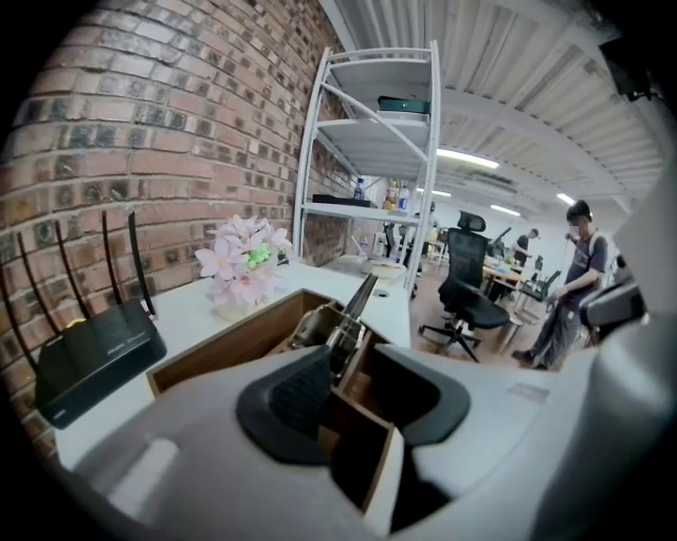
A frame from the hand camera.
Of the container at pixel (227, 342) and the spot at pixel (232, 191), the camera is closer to the container at pixel (227, 342).
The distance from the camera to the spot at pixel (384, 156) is 0.898 m.
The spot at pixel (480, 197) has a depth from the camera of 3.488 m.
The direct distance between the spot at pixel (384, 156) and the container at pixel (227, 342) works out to 1.181 m.
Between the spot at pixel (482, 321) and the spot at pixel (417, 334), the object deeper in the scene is the spot at pixel (417, 334).
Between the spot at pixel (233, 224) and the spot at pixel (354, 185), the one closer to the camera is the spot at pixel (233, 224).
